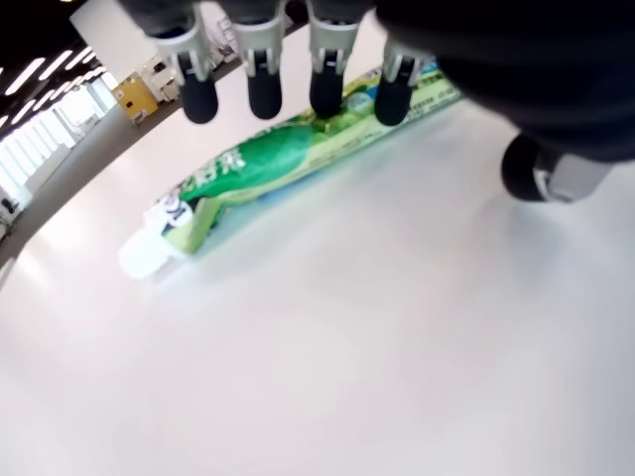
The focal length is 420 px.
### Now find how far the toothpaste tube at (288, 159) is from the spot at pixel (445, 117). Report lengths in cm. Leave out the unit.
6

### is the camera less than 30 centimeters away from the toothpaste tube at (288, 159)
yes

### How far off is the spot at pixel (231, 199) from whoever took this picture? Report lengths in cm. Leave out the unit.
15

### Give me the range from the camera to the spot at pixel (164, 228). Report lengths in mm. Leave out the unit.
141

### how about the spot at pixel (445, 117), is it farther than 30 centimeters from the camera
no

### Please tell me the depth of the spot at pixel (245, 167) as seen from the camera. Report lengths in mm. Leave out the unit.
140

